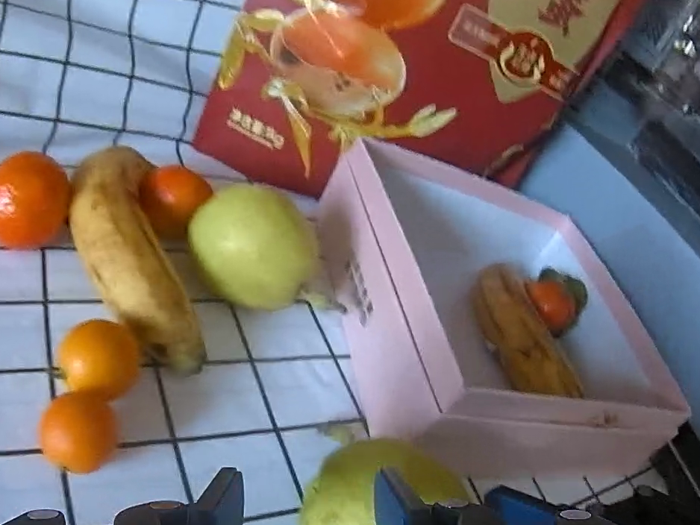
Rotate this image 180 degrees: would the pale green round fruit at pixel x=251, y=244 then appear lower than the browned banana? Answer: yes
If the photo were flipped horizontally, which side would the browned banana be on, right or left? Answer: left
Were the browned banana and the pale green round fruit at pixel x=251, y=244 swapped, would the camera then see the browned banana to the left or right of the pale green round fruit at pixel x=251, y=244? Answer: left
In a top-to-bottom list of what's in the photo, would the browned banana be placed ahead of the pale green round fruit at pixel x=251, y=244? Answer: no
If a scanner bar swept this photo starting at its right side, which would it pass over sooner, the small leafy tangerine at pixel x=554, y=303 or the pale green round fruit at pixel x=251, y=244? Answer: the small leafy tangerine
